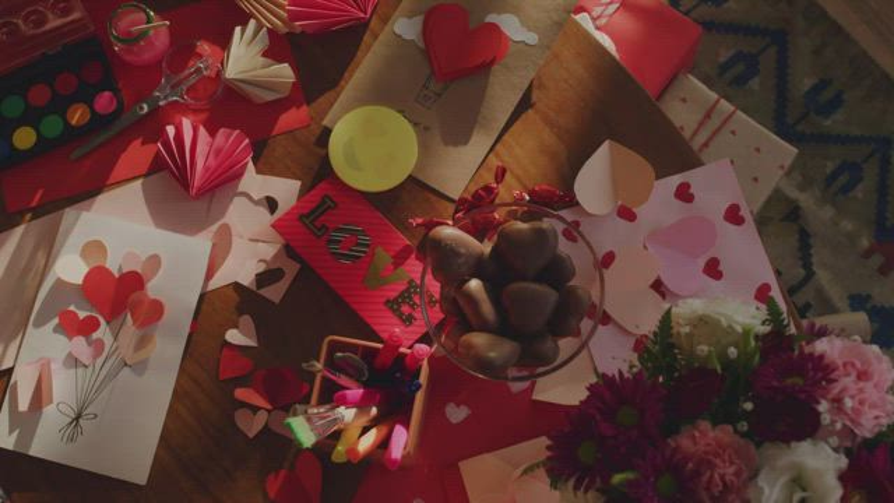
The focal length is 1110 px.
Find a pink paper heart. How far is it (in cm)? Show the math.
Location: (683, 252)
Opposite edges: (675, 292), (689, 217)
Size in the image = √((689 − 675)² + (292 − 217)²) = 76 px
Actual size ≈ 6.5 cm
Depth = focal length × actual size / size in the image = 1110 × 6.5 / 76 = 94.9 cm
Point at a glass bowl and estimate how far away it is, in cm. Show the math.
Location: (580, 278)
Opposite edges: (451, 359), (585, 236)
Size in the image = √((585 − 451)² + (359 − 236)²) = 182 px
Actual size ≈ 14.1 cm
Depth = focal length × actual size / size in the image = 1110 × 14.1 / 182 = 86.0 cm
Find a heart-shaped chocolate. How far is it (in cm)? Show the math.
Location: (525, 246)
Opposite edges: (493, 252), (558, 241)
Size in the image = √((558 − 493)² + (252 − 241)²) = 66 px
Actual size ≈ 4.7 cm
Depth = focal length × actual size / size in the image = 1110 × 4.7 / 66 = 79.0 cm
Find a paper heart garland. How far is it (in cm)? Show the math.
Location: (203, 155)
Opposite edges: (158, 150), (247, 162)
Size in the image = √((247 − 158)² + (162 − 150)²) = 90 px
Actual size ≈ 7.7 cm
Depth = focal length × actual size / size in the image = 1110 × 7.7 / 90 = 95.0 cm
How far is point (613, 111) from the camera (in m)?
0.971
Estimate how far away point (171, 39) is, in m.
0.979
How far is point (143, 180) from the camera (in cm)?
95.9
